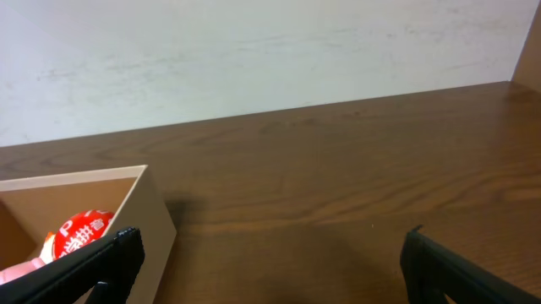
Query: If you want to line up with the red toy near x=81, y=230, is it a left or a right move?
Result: left
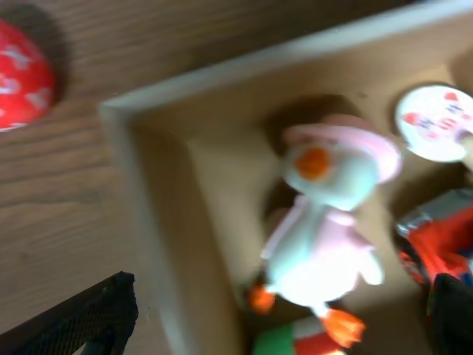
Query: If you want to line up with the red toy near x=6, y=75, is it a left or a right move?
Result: left
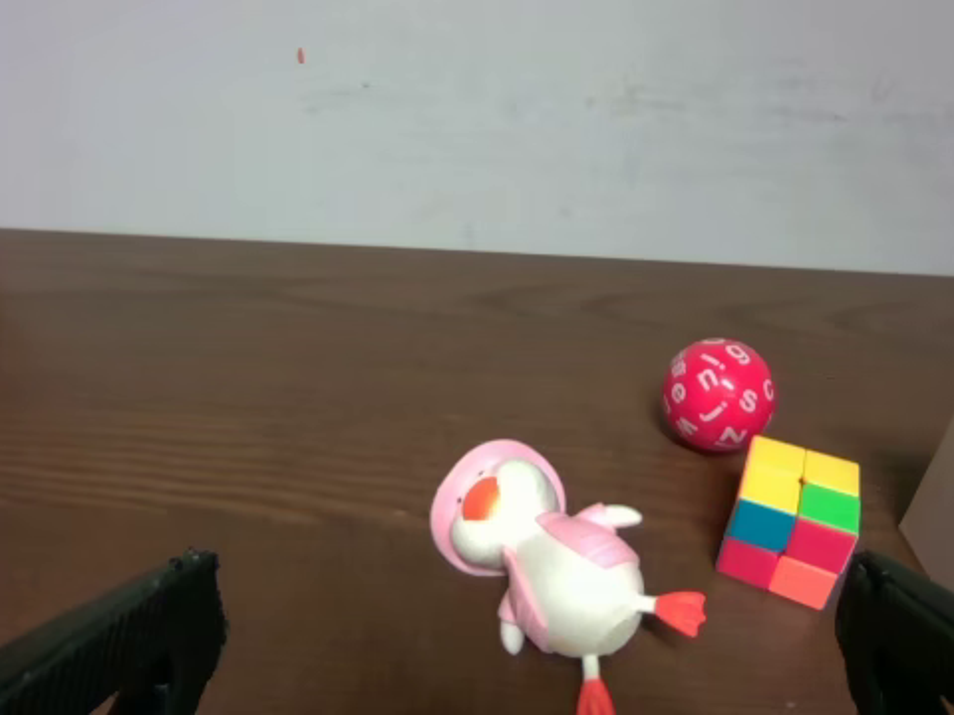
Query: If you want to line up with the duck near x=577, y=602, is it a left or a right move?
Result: right
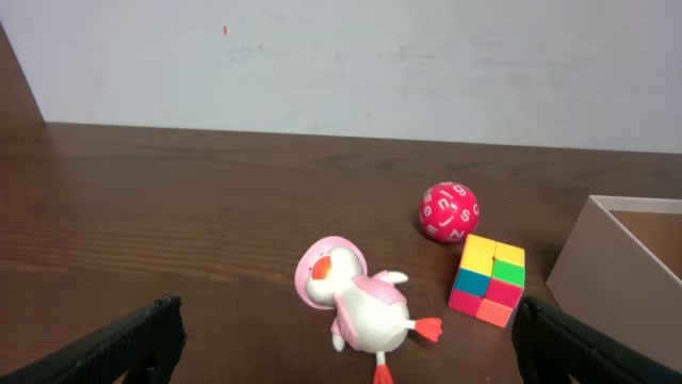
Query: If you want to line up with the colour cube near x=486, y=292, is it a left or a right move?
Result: right
